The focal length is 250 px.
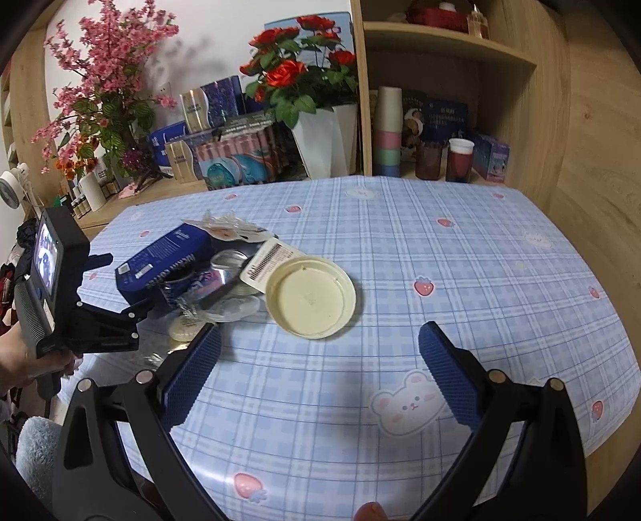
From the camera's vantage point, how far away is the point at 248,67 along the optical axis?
0.407 meters

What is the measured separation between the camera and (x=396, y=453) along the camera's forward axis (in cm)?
14.0

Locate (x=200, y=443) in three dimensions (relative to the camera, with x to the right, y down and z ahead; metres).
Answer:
(-0.106, 0.164, 0.151)

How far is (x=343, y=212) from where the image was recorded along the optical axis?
42.1cm

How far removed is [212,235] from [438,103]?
74.1 centimetres

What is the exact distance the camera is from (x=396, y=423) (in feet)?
0.527

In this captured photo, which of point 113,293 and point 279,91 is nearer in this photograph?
point 113,293

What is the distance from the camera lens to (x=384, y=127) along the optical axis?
482mm

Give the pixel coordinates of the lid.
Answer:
(311,297)

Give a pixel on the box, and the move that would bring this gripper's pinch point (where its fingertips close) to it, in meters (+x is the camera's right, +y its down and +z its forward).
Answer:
[168, 257], offset (-0.198, -0.036, 0.147)

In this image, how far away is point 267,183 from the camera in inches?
22.03

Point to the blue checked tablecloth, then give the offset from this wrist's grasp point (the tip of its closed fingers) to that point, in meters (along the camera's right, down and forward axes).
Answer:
(401,249), offset (0.109, -0.047, 0.200)

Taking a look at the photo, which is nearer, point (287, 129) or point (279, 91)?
point (279, 91)

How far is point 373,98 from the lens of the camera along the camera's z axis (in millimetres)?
449

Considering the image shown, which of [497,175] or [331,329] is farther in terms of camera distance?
[497,175]

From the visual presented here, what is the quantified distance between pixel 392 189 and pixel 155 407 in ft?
1.650

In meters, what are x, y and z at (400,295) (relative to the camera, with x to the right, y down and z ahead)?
(0.090, 0.043, 0.268)

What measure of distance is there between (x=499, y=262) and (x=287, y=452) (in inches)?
13.59

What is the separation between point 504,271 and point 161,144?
3.824ft

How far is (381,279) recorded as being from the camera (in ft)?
0.950
